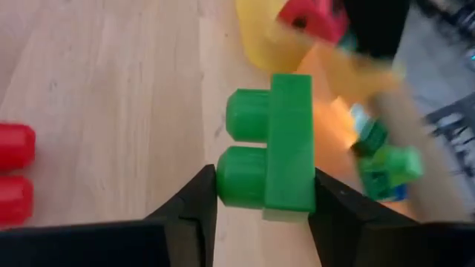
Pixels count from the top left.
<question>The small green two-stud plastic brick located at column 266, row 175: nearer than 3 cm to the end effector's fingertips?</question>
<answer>yes</answer>
